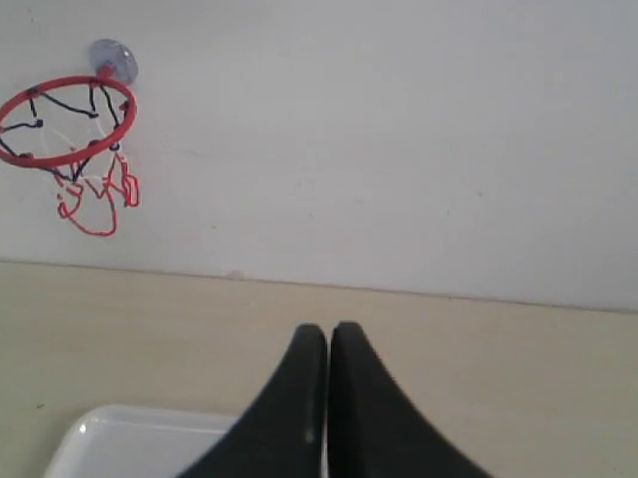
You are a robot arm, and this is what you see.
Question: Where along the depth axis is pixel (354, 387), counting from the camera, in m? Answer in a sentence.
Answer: From the lens, pixel (354, 387) is about 0.091 m away.

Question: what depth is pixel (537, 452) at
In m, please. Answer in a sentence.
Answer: From where the picture was taken, pixel (537, 452) is about 0.454 m away.

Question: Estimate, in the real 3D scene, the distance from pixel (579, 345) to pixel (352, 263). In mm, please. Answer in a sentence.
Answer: The distance from pixel (579, 345) to pixel (352, 263) is 217 mm.

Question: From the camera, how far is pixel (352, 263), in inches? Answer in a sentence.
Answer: In camera coordinates, pixel (352, 263) has a depth of 22.7 in.

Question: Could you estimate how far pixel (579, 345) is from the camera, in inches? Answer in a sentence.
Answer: The camera sees pixel (579, 345) at a depth of 20.8 in.

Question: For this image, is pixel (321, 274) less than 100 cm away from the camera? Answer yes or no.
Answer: yes

